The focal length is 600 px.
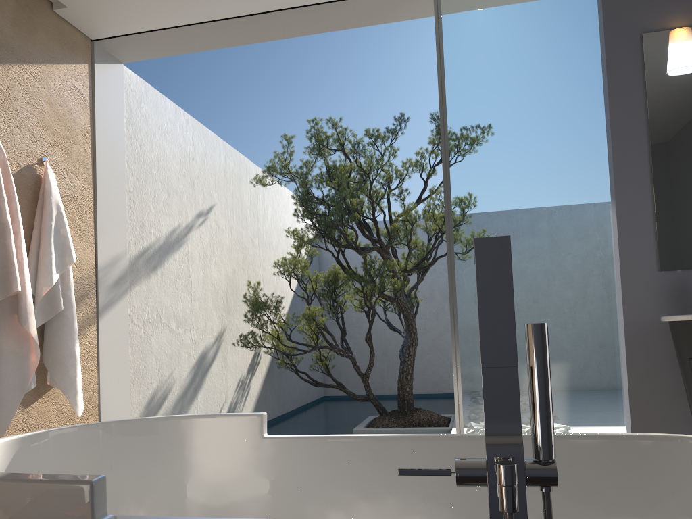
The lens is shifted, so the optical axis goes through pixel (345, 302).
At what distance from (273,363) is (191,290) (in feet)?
7.32

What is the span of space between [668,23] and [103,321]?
3765mm

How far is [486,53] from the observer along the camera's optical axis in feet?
11.4

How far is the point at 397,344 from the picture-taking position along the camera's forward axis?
9372 mm

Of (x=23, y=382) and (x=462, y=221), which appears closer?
(x=23, y=382)

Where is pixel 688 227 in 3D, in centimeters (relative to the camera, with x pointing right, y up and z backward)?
(177, 39, -308)

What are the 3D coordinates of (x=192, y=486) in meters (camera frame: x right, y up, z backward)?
(-0.49, -0.58, -1.90)

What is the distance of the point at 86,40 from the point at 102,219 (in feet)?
3.87

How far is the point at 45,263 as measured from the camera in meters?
3.30

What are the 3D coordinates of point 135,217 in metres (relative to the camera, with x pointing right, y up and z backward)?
(-1.56, 0.63, -4.42)

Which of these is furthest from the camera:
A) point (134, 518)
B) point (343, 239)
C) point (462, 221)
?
point (343, 239)

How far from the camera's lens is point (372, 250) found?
5.98 m

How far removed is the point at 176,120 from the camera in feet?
16.9

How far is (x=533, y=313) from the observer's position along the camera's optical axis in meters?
3.35

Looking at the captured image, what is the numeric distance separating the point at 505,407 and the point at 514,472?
0.10 meters

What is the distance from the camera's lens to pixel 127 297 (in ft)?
14.0

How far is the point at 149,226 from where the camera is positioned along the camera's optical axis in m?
4.61

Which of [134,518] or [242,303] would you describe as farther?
[242,303]

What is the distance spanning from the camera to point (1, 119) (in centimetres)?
319

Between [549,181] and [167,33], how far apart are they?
265 centimetres

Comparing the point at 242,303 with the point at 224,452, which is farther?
the point at 242,303

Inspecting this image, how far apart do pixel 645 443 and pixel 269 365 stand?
5.76 meters

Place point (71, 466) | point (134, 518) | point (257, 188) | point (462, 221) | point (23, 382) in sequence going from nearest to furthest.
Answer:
1. point (134, 518)
2. point (71, 466)
3. point (23, 382)
4. point (462, 221)
5. point (257, 188)
